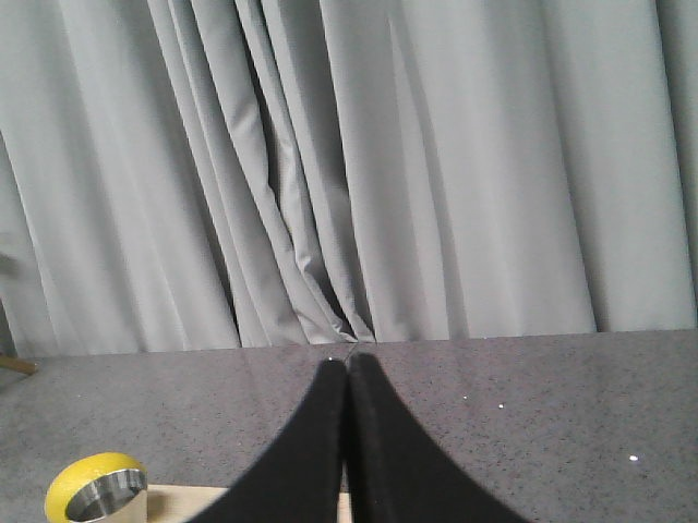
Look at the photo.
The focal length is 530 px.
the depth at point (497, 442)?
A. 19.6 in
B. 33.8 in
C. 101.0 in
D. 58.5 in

A.

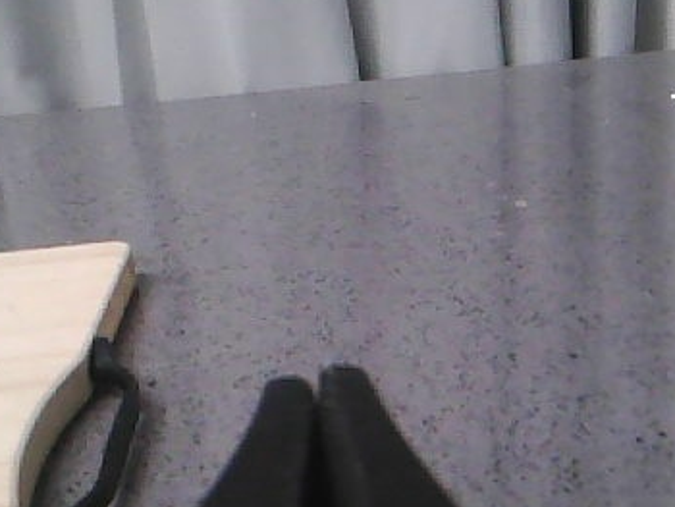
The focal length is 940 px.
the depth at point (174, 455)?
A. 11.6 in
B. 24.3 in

A.

